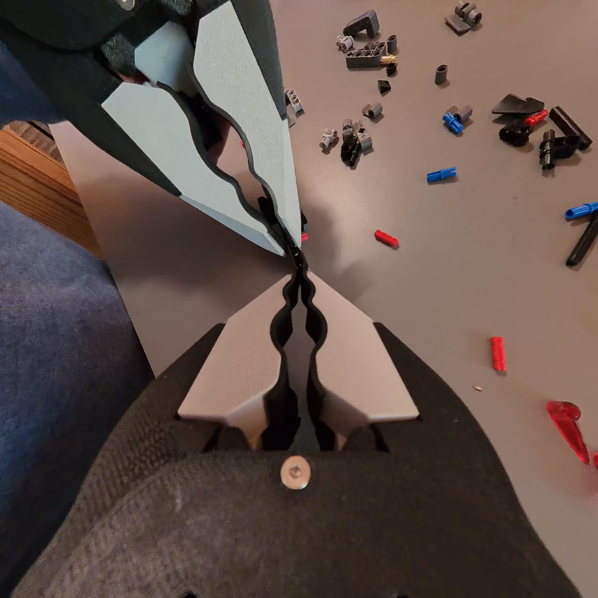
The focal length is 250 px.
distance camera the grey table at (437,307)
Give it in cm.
13.7 cm
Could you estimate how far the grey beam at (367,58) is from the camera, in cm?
20.3 cm
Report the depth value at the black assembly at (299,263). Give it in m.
0.154 m
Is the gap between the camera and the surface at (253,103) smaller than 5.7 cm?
No
